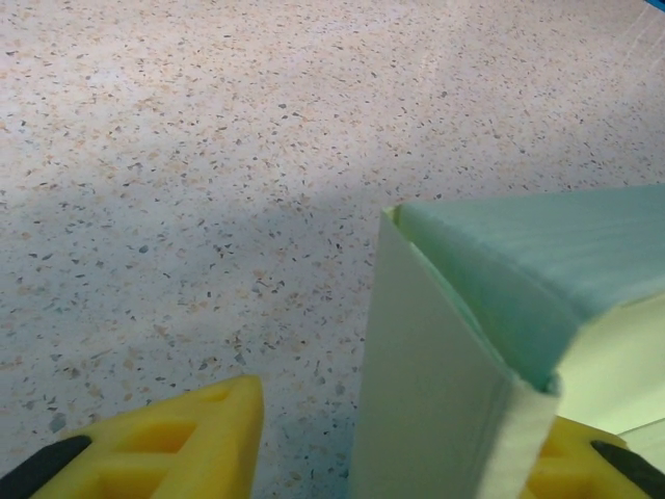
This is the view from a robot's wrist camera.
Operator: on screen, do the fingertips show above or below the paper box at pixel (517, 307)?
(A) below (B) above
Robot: A
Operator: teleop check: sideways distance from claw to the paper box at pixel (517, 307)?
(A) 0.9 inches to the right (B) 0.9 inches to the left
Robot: A
